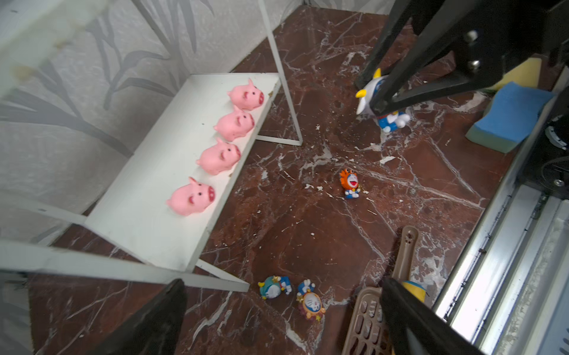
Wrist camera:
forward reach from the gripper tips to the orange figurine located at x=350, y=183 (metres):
0.24
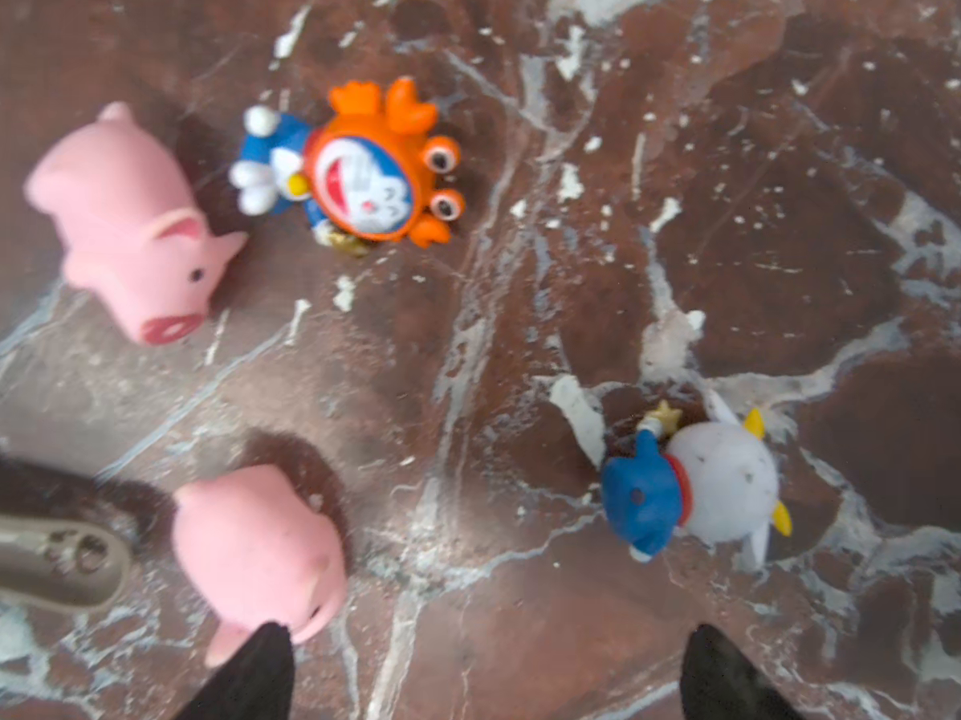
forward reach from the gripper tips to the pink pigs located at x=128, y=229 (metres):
0.05
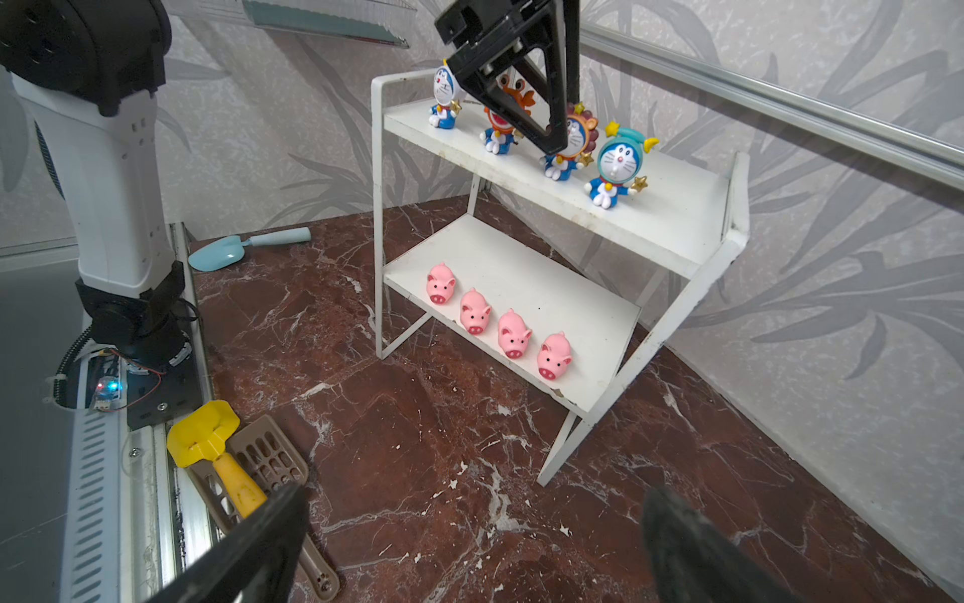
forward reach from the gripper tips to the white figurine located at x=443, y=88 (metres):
0.26
